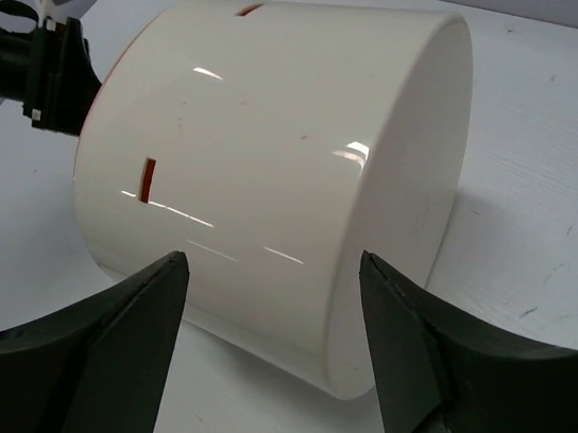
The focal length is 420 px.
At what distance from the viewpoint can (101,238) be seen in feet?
0.787

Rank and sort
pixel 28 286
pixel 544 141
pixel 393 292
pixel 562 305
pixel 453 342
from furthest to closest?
pixel 28 286 → pixel 544 141 → pixel 562 305 → pixel 393 292 → pixel 453 342

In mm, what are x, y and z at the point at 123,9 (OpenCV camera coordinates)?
(-316, -397, 789)

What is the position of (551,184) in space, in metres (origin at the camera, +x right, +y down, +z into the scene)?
(0.234, -0.029, 0.366)

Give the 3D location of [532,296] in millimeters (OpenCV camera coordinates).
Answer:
(198, 65, 334)

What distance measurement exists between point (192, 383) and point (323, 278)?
29.8 centimetres

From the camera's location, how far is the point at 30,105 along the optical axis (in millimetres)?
359

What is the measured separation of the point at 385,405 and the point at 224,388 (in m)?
0.319

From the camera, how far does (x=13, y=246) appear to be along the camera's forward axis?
1.998ft

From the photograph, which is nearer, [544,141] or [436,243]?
[436,243]

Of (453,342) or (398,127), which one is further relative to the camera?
(398,127)

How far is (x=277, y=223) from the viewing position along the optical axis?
17.8 centimetres

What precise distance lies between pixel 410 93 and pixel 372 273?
3.60 inches

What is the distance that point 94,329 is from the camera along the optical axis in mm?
81

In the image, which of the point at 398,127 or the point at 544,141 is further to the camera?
the point at 544,141

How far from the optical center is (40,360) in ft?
0.204

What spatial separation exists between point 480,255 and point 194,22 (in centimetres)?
29.5

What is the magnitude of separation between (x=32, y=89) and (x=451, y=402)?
1.334 feet

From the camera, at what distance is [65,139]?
2.220 feet

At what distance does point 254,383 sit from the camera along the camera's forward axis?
38.9cm

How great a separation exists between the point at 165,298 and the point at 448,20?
0.591 ft

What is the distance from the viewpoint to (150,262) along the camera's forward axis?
225 mm

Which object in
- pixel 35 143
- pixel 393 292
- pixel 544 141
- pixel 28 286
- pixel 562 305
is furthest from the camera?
pixel 35 143
